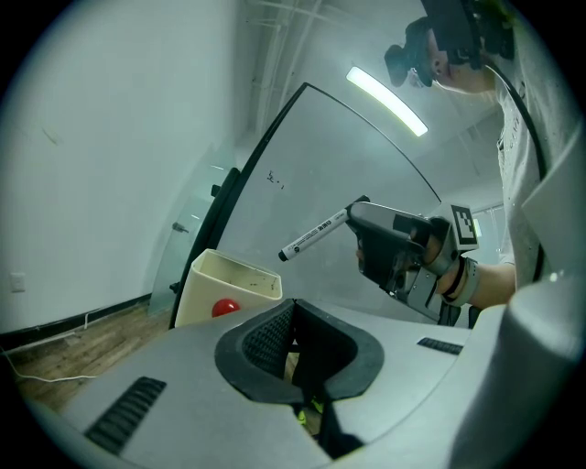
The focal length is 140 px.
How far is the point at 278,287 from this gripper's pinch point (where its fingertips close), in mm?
96

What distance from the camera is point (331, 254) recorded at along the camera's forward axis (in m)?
0.33

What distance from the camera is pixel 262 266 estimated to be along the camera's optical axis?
26.9 cm

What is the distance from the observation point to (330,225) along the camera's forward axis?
0.580 feet

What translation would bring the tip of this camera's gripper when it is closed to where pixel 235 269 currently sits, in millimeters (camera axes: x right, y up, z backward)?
(-97, 0, -90)

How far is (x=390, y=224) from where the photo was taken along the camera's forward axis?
150mm

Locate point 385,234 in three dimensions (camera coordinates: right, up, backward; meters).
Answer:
(0.116, 0.001, -0.155)

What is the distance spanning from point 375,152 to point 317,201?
420 mm

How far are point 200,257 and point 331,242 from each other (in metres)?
0.28

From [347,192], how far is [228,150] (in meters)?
2.39

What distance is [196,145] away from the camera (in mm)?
1318

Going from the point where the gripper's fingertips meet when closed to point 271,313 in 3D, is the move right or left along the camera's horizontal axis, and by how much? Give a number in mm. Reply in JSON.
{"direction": "left", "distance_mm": 22}

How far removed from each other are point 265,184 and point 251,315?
27.3 centimetres

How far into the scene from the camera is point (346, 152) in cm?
41.0

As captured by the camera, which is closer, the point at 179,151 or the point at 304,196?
the point at 304,196

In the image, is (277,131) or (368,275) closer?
(368,275)

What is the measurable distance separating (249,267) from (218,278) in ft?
0.17

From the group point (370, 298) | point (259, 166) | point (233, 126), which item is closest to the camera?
point (259, 166)

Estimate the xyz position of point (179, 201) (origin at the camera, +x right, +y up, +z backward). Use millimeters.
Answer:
(-1412, 419, -1397)

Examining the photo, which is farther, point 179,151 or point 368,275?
point 179,151

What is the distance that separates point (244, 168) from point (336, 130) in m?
0.37

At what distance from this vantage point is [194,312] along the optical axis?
12.9 centimetres

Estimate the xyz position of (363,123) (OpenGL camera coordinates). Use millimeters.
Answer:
(325, 523, -502)

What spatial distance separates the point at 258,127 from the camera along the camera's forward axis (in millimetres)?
2238

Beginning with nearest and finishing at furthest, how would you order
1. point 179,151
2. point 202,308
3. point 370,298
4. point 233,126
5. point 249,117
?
point 202,308 < point 370,298 < point 179,151 < point 233,126 < point 249,117

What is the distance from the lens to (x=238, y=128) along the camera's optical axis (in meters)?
1.99

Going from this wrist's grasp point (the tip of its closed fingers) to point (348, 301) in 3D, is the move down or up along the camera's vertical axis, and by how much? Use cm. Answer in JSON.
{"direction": "down", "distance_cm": 12.1}
